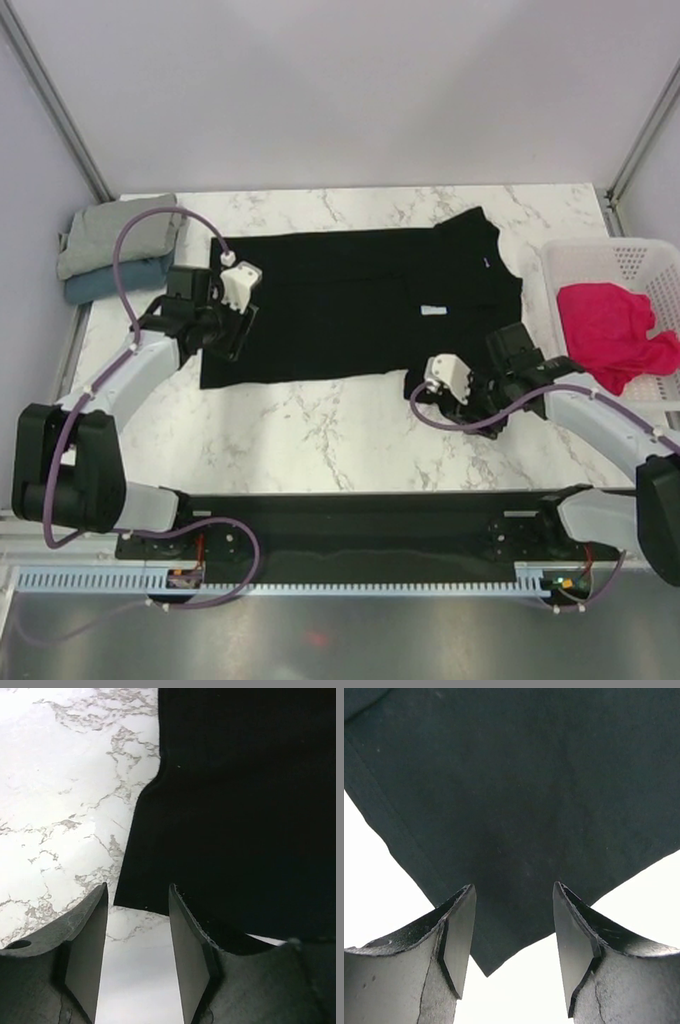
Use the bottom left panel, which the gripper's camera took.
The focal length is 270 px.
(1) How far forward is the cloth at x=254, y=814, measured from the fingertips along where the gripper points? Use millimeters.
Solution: The approach depth from the fingertips to the cloth at x=254, y=814 is about 42mm.
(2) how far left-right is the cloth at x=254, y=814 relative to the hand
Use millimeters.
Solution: To be in line with the cloth at x=254, y=814, the fingertips should slide 69mm to the right.
